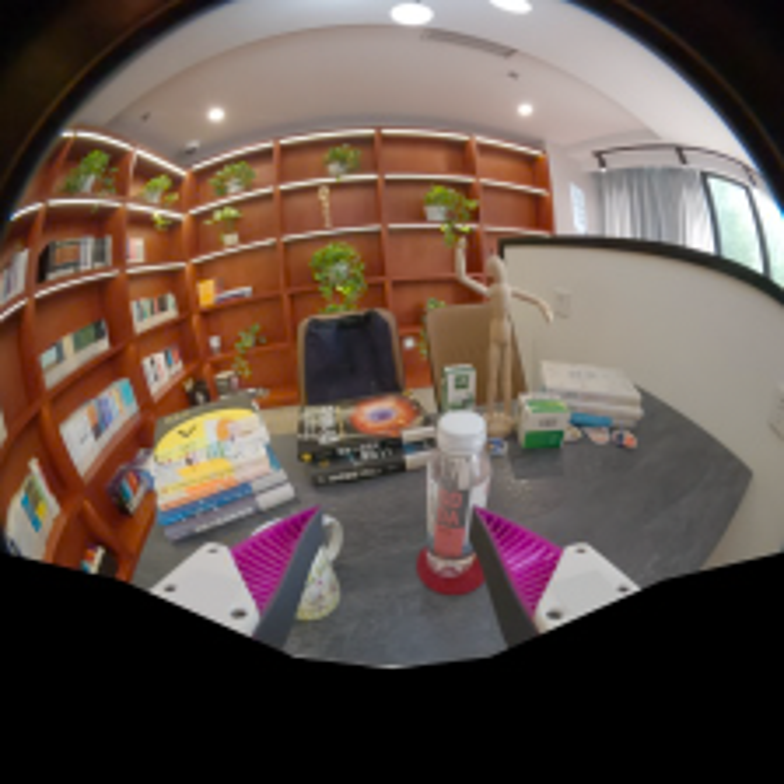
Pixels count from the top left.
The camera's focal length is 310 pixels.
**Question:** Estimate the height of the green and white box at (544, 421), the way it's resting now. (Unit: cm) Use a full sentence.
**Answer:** The green and white box at (544, 421) stands 7.6 cm high.

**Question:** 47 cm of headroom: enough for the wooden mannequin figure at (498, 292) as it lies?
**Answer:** yes

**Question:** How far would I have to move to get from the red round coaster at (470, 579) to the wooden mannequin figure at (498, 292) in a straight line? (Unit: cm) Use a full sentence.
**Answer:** The wooden mannequin figure at (498, 292) lies at a distance from the red round coaster at (470, 579) of about 42.8 cm.

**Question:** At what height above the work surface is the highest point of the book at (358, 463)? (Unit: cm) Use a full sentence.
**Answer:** The top of the book at (358, 463) is 3.0 cm above the work surface.

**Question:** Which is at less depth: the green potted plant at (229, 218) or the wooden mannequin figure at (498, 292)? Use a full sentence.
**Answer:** Between the green potted plant at (229, 218) and the wooden mannequin figure at (498, 292), the one closer to the camera is the wooden mannequin figure.

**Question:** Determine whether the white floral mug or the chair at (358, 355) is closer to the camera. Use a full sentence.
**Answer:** Looking at the white floral mug and the chair at (358, 355), what sits nearer the lens is the white floral mug.

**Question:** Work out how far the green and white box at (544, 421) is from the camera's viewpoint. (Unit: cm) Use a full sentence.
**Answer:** The distance between the camera and the green and white box at (544, 421) comes out to 48.1 cm.

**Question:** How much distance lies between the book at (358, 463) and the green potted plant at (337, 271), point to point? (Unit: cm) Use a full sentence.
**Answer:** The book at (358, 463) and the green potted plant at (337, 271) are 188.6 cm apart.

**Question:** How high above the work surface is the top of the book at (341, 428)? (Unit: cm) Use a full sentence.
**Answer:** The top of the book at (341, 428) is 5.4 cm above the work surface.

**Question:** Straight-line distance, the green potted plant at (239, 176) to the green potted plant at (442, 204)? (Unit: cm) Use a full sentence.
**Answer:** The green potted plant at (239, 176) and the green potted plant at (442, 204) are 162.0 cm apart.

